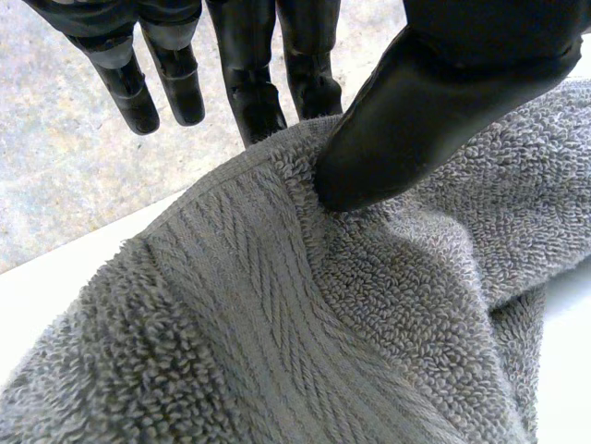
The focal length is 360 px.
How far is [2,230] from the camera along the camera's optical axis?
0.56 metres

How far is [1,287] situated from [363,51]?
769 millimetres

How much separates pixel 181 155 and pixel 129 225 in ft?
0.51

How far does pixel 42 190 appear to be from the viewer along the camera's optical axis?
570 millimetres

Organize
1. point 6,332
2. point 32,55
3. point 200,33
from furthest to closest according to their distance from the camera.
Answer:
point 200,33 → point 32,55 → point 6,332

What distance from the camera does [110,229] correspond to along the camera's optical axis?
59.1 centimetres

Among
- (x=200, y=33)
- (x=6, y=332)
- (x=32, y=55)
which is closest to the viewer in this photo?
(x=6, y=332)

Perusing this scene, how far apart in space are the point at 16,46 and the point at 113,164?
7.90 inches

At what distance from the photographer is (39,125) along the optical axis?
0.55 m

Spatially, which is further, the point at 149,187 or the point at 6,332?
the point at 149,187

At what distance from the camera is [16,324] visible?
382 mm

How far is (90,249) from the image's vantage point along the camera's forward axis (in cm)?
53.6

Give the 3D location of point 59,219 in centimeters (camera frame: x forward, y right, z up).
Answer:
(59.0, -38.9, 0.9)

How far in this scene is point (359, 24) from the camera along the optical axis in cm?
74.5

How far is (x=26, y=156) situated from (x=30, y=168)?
0.02 m

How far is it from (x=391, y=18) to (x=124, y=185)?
64.4 centimetres

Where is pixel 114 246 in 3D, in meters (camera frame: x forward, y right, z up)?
(0.508, -0.256, -0.030)

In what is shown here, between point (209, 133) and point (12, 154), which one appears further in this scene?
point (209, 133)

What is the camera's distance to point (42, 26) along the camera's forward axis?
20.60 inches

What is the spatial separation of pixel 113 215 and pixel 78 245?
0.08 meters

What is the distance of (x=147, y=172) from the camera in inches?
24.89

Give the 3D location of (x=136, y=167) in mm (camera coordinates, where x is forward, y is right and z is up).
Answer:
(623, -276, 99)

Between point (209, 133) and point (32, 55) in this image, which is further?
point (209, 133)
